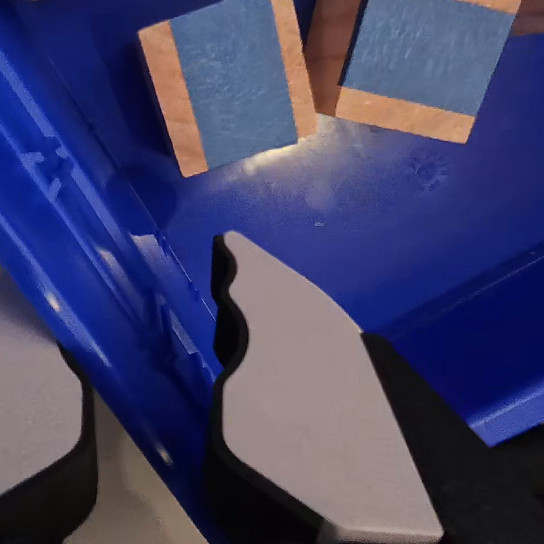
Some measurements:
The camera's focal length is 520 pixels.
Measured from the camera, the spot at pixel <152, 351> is 4.3 in away.
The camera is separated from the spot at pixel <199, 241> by 7.1 in.
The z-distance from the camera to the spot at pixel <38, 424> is 2.7 in.
